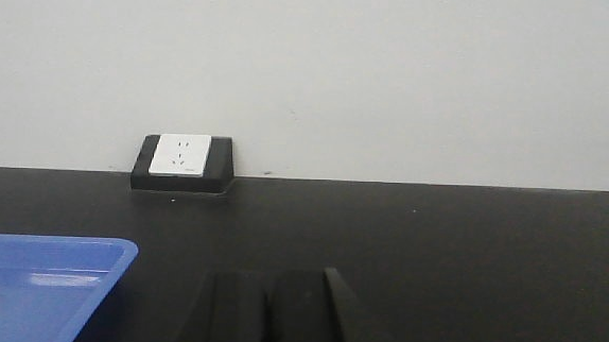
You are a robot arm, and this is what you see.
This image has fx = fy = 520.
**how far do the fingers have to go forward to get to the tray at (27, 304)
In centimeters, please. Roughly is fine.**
Approximately 32 cm

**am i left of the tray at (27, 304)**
No

